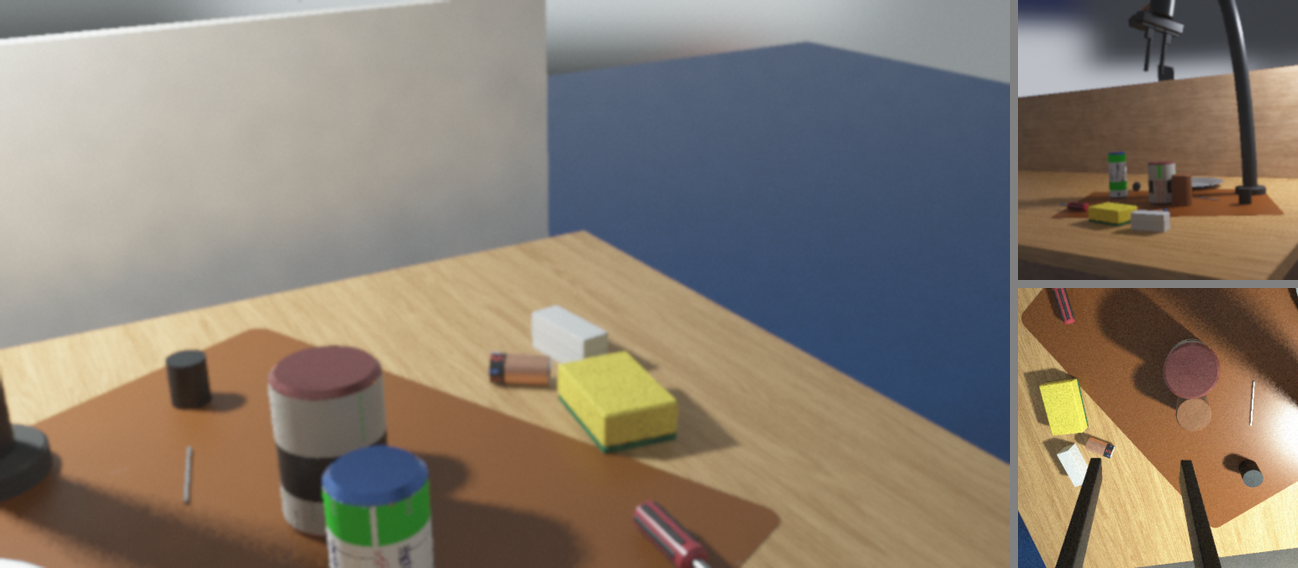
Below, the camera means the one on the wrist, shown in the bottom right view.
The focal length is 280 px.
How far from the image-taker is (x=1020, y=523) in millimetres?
1616

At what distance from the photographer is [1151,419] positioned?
0.508 metres

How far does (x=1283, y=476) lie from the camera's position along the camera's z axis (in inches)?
20.63

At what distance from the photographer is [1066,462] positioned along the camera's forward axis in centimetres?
51.5

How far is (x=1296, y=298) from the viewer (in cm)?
42.6

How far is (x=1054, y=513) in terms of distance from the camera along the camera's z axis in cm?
60.1

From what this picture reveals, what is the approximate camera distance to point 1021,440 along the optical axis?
547 mm

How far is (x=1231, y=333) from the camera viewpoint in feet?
1.474

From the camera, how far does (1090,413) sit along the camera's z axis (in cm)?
51.5
